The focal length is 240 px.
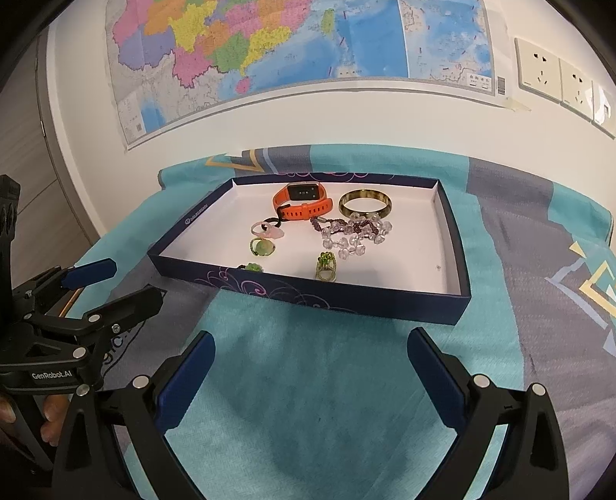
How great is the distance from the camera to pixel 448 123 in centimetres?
27.0

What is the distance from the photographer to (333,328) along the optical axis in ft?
0.512

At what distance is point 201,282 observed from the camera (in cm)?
20.8

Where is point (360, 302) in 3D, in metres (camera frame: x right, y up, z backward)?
(0.035, -0.035, -0.152)

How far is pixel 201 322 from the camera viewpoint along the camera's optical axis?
176mm

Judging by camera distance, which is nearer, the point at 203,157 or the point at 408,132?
the point at 408,132

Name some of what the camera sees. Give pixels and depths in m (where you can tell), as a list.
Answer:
- pink ring [266,230]
- amber bangle [366,204]
- orange watch [303,204]
- shallow dark-blue box [456,231]: 0.174 m
- gold-green ring [326,266]

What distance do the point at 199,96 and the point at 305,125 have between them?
246 millimetres

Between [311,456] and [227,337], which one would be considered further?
[227,337]

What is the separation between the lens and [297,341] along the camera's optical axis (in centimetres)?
15.3

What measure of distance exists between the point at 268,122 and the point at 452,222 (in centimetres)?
34.5

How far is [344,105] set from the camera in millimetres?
318

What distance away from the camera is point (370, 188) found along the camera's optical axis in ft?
0.937

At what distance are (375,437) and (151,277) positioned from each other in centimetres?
27.0

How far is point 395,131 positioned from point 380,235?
20.2 centimetres

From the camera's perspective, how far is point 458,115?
255 mm

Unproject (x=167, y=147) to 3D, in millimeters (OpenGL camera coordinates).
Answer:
(-359, 271, -490)

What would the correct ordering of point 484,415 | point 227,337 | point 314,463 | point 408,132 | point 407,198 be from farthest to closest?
1. point 408,132
2. point 407,198
3. point 227,337
4. point 314,463
5. point 484,415
